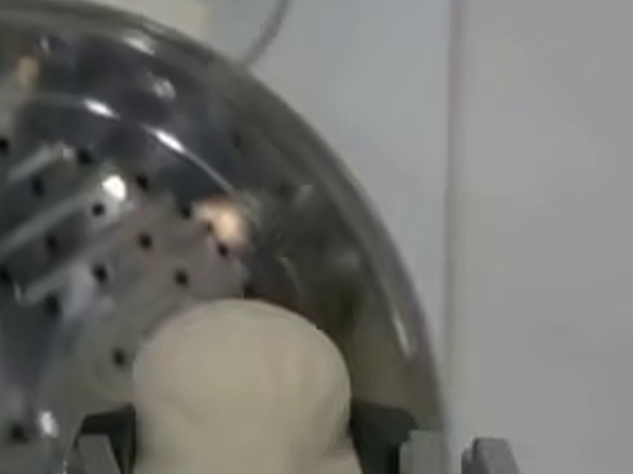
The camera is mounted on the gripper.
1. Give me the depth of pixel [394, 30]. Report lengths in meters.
0.608 meters
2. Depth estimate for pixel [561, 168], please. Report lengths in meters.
0.524 meters
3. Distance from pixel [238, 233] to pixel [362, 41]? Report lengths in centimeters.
30.0 centimeters
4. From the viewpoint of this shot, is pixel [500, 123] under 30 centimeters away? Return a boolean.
False
